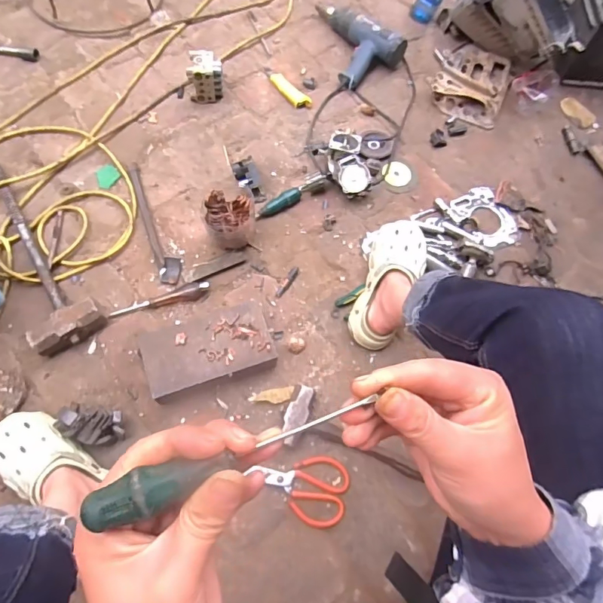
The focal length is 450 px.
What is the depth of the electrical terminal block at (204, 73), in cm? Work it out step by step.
Edge pixels: (204, 50), (204, 103)
Actual span ≈ 12.5 cm
Apparent span = 103 - 50 = 53 px
Depth = focal length × actual span / apparent span = 450 × 12.5 / 53 = 106.1 cm
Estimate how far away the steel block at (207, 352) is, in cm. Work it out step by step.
Edge pixels: (144, 370), (268, 328)
Actual span ≈ 24.1 cm
Apparent span = √((268 - 144)² + (370 - 328)²) = 131 px
Depth = focal length × actual span / apparent span = 450 × 24.1 / 131 = 82.8 cm
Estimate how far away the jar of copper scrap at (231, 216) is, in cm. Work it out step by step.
Edge pixels: (222, 190), (222, 249)
Actual span ≈ 11.7 cm
Apparent span = 249 - 190 = 59 px
Depth = focal length × actual span / apparent span = 450 × 11.7 / 59 = 89.2 cm
